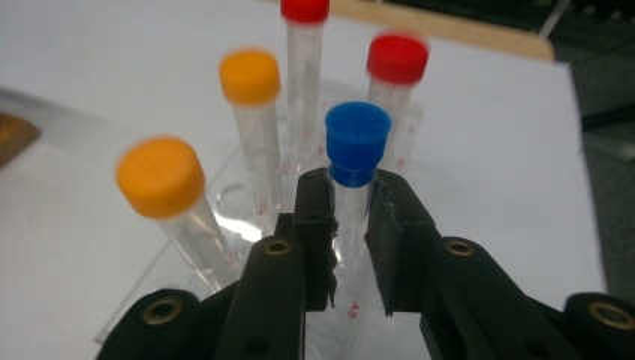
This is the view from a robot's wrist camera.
Input: Rotating the image by a half turn, which half holds the orange-capped tube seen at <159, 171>, left or right?
Output: Right.
Input: To stretch a string straight from the camera to one object, which needs the longer string, the red cap seen at <397, 53> or the blue cap seen at <358, 122>?
Output: The red cap.
Input: Which side of the image, left or right, is nearer to the orange-capped tube?
Output: Left.
